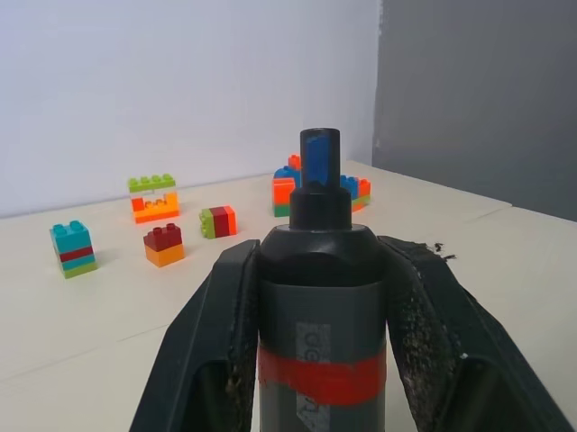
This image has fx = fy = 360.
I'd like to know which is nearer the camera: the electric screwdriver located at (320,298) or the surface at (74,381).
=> The electric screwdriver located at (320,298).
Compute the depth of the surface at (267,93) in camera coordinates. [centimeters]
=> 68.2 centimeters.
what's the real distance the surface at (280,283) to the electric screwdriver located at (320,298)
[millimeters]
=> 10 millimeters.
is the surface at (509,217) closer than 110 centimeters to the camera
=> Yes.
